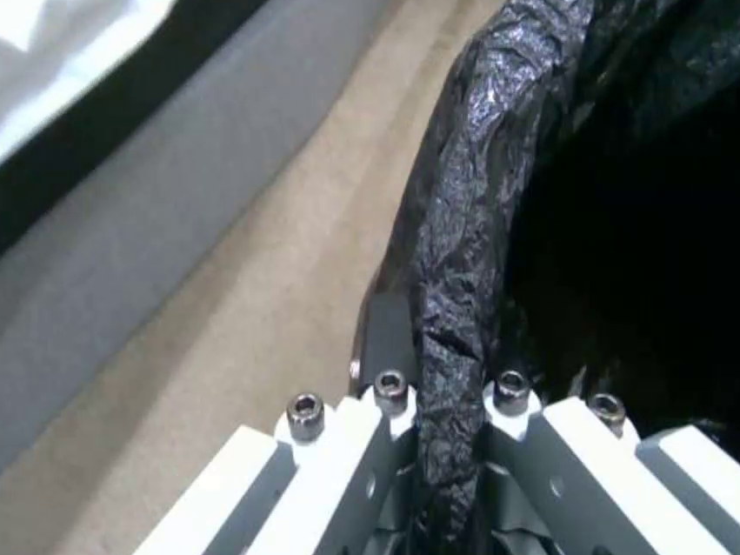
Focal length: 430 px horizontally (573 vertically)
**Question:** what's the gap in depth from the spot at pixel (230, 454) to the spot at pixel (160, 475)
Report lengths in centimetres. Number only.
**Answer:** 38.8

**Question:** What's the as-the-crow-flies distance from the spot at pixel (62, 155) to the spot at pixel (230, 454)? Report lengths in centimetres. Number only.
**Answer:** 41.8

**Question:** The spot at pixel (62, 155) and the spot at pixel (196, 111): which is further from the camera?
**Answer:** spot at pixel (196, 111)

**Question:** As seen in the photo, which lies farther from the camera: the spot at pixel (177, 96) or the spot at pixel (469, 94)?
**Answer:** spot at pixel (177, 96)

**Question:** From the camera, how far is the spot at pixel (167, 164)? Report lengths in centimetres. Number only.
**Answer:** 53.0

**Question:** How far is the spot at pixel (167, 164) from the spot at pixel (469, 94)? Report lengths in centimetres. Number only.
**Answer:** 49.9

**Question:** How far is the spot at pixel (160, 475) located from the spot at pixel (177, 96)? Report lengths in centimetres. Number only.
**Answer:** 32.7

